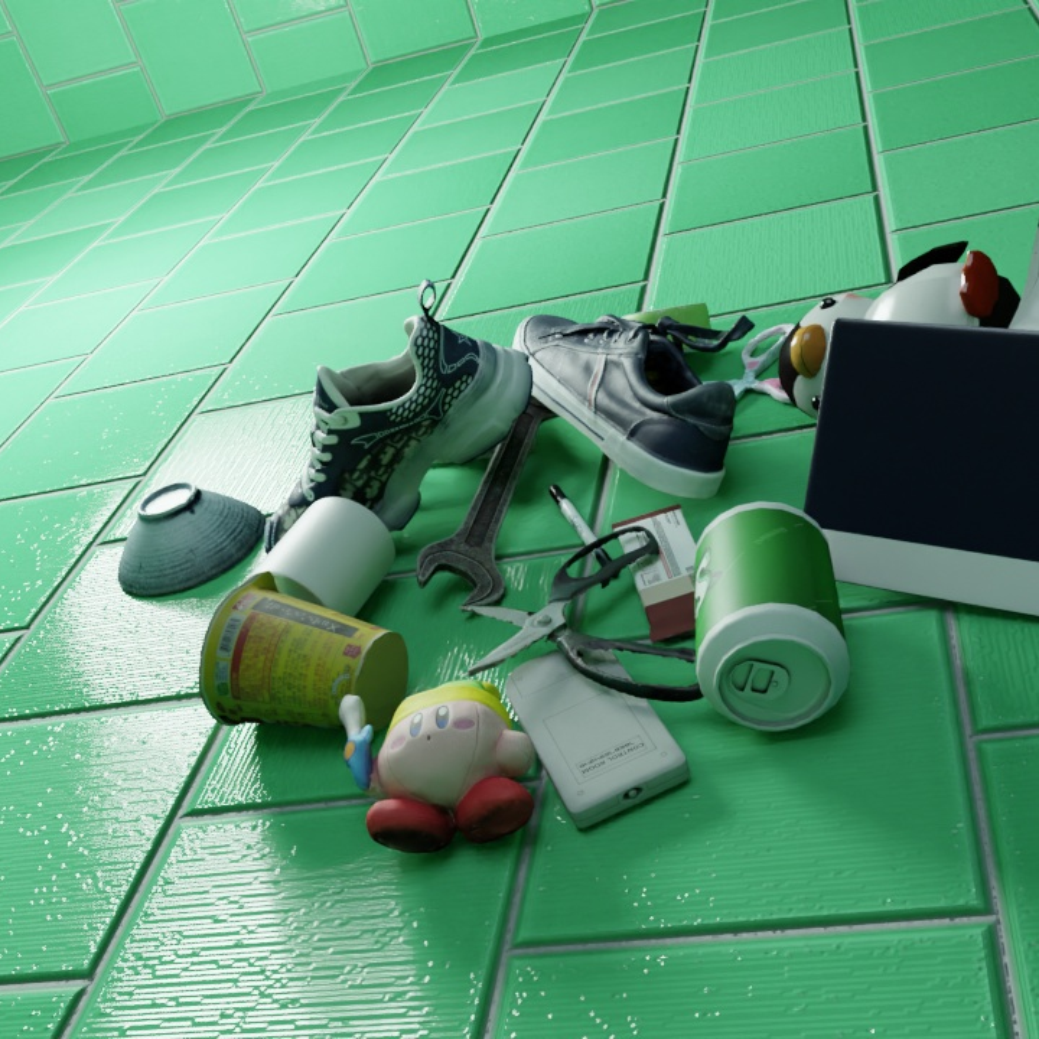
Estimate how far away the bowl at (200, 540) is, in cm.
115.5
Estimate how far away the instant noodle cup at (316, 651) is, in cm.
89.0
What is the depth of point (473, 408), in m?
1.17
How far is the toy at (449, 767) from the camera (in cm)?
80.0
